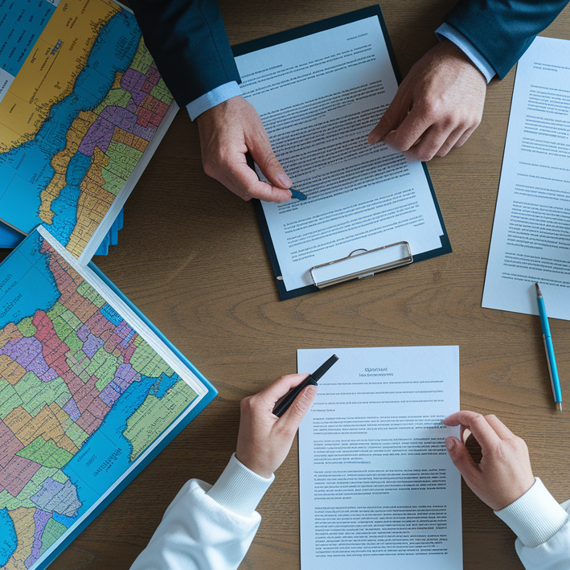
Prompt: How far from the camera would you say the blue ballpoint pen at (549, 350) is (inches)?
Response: Around 30.3in.

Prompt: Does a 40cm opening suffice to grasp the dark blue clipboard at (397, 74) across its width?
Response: yep

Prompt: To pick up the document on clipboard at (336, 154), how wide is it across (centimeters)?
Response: Roughly 19.3cm.

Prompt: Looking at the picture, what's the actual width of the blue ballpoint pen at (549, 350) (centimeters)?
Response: 1.1cm or so.

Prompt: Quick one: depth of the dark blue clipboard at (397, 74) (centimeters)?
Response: It's about 79.1cm away.

